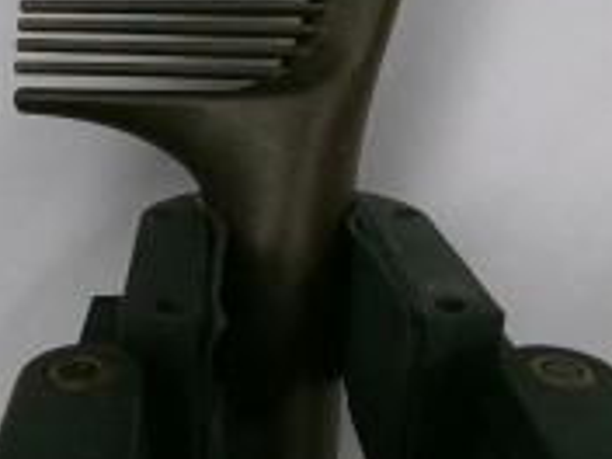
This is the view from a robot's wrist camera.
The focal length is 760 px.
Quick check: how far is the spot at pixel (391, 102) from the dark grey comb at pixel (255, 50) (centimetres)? 3.4 cm
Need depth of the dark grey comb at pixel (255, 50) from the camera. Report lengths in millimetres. 98 mm
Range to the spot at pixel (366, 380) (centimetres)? 9.5 cm
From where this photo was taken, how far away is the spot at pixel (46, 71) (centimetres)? 9.7 cm
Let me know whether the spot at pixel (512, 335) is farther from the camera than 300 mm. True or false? False
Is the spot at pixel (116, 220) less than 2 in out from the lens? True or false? False
